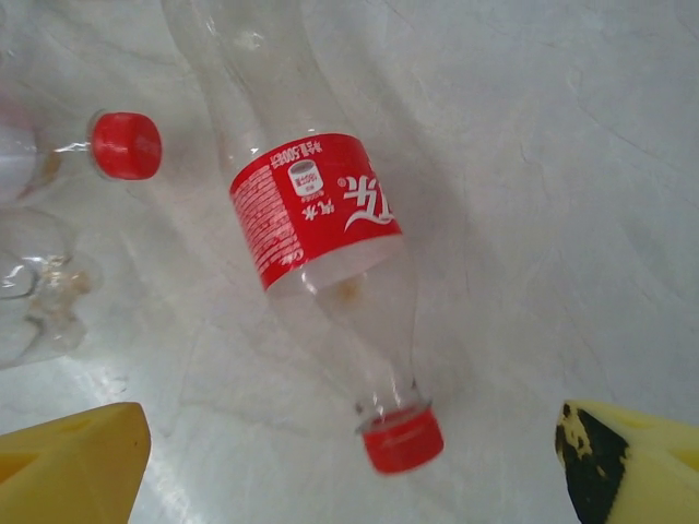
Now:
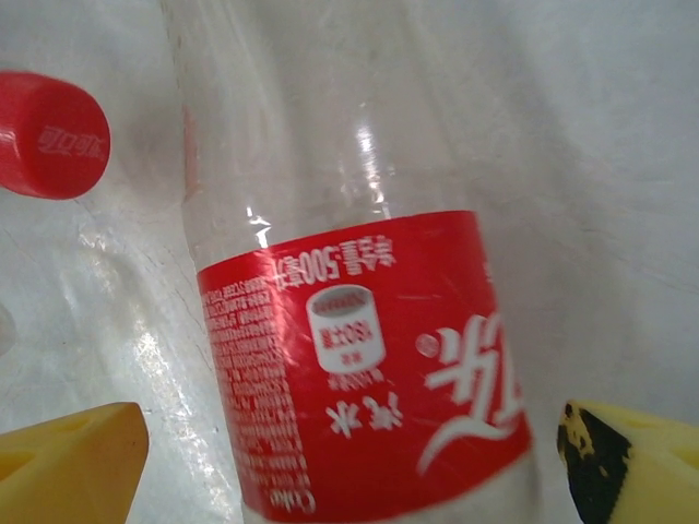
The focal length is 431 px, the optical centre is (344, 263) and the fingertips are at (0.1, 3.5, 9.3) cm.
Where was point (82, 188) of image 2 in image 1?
[152, 172]
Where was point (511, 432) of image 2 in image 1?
[387, 222]
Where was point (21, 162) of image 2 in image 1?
[128, 156]
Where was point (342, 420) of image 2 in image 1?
[309, 213]
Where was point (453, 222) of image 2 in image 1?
[347, 138]
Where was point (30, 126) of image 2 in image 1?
[130, 135]
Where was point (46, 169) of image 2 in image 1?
[138, 160]
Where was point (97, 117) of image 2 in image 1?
[157, 134]
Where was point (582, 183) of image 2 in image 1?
[427, 140]
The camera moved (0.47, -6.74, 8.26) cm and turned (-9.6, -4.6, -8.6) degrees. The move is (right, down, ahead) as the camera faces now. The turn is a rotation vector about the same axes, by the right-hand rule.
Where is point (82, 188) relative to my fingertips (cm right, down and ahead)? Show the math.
Same point in image 1: (152, 172)
Lens distortion: small
Without the rotation = (152, 172) rotated by (9.6, 4.6, 8.6) degrees = (204, 71)
Disparity in x = 204 - 82 = 122 px
Pixels from centre = 204 - 344 = -140 px
Depth = (focal length · move right - pixels from centre · move ahead) / disparity = (431 · 0.47 - (-140) · 8.26) / 122 = (202.57 - (-1156.4)) / 122 = 1358.97 / 122 = 11.1 cm
Right of the camera = (x - centre x) · depth / focal length = (82 - 344) · 11.1 / 431 = -6.7 cm
Down from the camera = (y - centre y) · depth / focal length = (188 - 263) · 11.1 / 431 = -1.9 cm
Offset = (right, down, depth) - fingertips = (-6.7, -1.9, 11.1) - (0.1, 3.5, 9.3) = (-6.8, -5.4, 1.8) cm
Between the fingers? no
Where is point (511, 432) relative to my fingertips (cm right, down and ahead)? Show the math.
Same point in image 1: (387, 222)
Lens distortion: small
Without the rotation = (387, 222) rotated by (9.6, 4.6, 8.6) degrees = (436, 156)
Disparity in y = 156 - 432 = -276 px
Pixels from centre = 156 - 263 = -107 px
Depth = (focal length · move down - pixels from centre · move ahead) / disparity = (431 · (-6.74) - (-107) · 8.26) / (-276) = (-2904.94 - (-883.82)) / (-276) = -2021.12 / (-276) = 7.3 cm
Right of the camera = (x - centre x) · depth / focal length = (511 - 344) · 7.3 / 431 = 2.8 cm
Down from the camera = (y - centre y) · depth / focal length = (432 - 263) · 7.3 / 431 = 2.9 cm
Offset = (right, down, depth) - fingertips = (2.8, 2.9, 7.3) - (0.1, 3.5, 9.3) = (2.7, -0.6, -2.0) cm
Between the fingers? maybe
